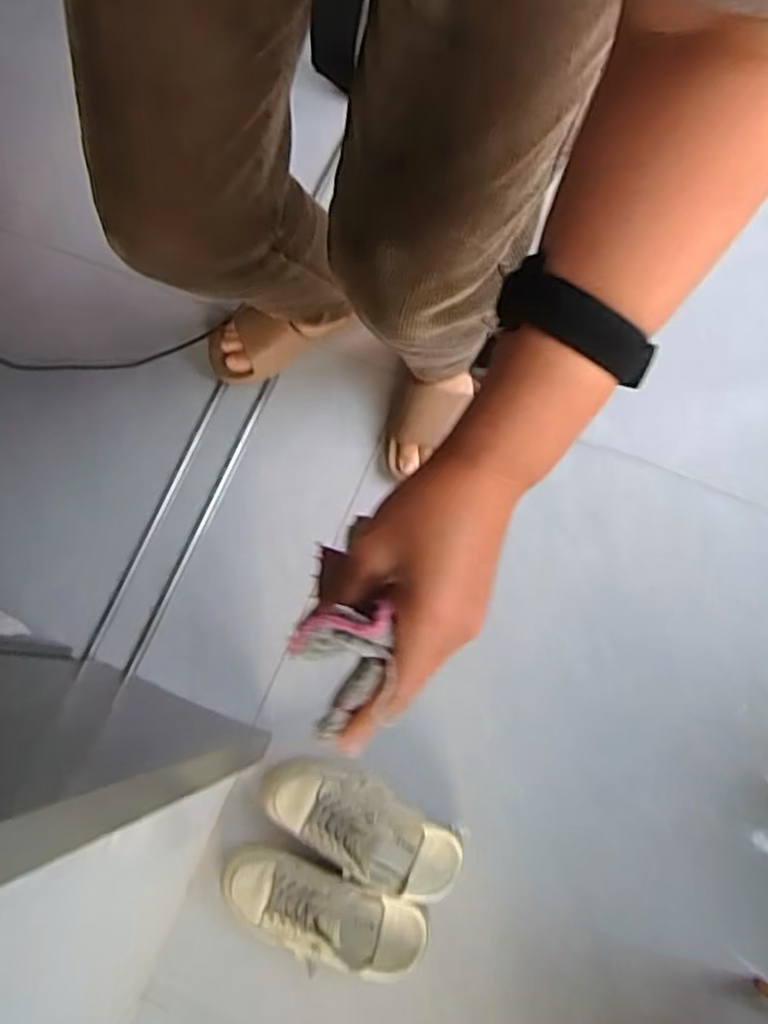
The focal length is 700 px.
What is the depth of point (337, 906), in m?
0.726
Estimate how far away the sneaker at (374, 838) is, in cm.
78.6
